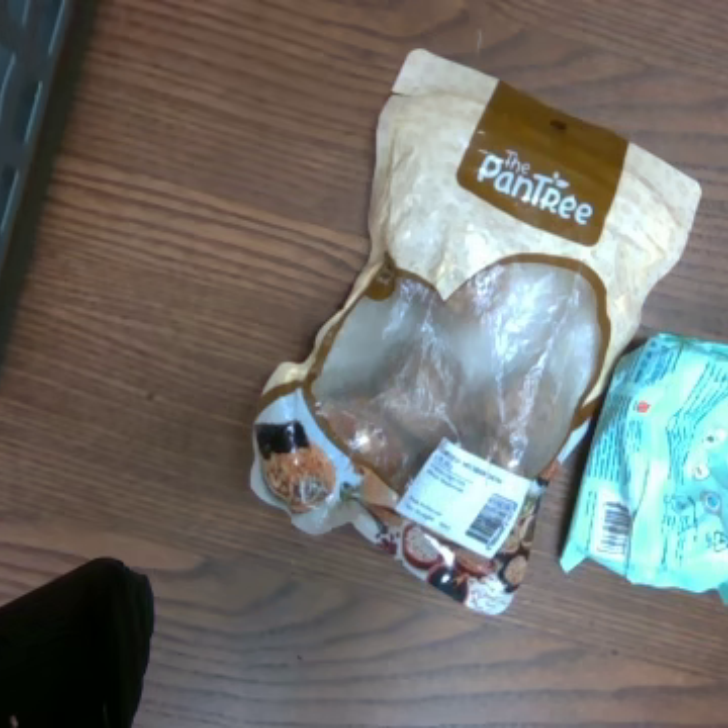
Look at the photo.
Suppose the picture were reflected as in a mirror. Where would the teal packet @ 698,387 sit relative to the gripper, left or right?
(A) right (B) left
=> (B) left
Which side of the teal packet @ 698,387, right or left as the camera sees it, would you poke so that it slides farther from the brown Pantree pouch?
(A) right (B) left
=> (B) left
